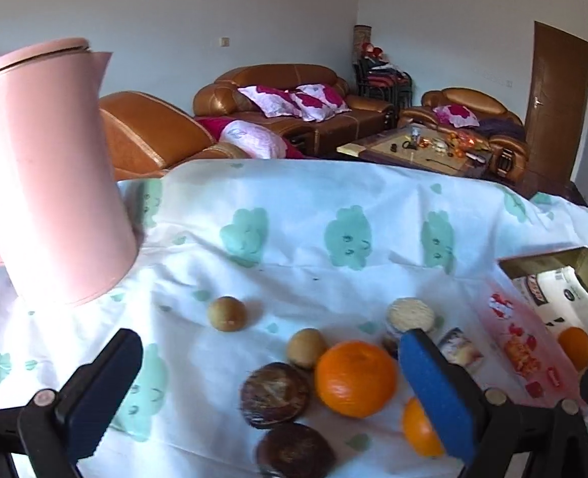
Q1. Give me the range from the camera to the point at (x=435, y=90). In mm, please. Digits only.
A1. 3579

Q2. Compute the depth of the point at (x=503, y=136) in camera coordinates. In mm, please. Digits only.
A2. 2606

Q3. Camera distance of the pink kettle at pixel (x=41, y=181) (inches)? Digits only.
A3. 6.5

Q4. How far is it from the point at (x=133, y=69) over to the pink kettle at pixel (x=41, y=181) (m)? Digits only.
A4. 2.262

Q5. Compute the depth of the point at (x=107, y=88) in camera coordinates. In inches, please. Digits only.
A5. 67.3

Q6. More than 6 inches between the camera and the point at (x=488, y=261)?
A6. yep

